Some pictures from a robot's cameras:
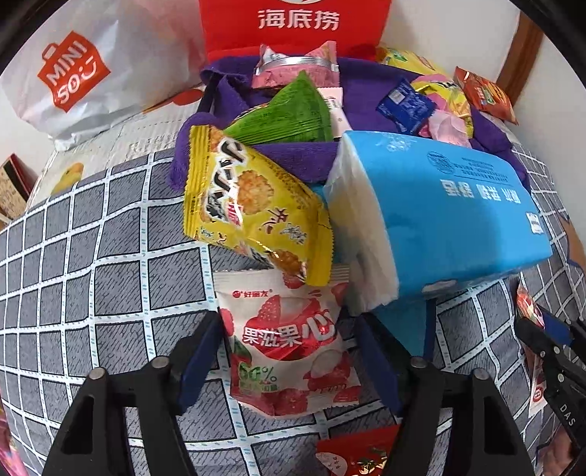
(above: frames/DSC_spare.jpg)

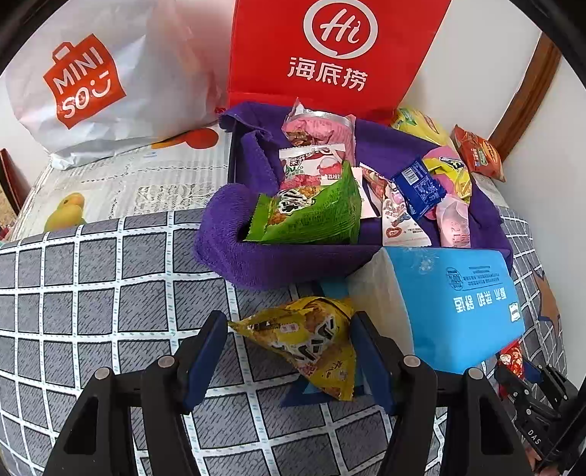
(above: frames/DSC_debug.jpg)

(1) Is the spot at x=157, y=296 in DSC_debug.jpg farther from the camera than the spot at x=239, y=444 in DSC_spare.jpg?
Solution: Yes
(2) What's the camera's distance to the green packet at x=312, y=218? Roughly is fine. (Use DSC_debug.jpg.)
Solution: Approx. 0.13 meters
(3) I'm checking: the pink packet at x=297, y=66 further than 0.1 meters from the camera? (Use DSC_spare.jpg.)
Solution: Yes
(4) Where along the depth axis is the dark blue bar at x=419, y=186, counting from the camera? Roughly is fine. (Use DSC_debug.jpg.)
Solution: Approx. 0.22 meters
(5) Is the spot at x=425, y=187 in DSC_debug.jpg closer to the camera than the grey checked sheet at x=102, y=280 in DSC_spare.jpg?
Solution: No
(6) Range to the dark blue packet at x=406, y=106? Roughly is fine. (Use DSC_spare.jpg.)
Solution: Approx. 0.18 meters
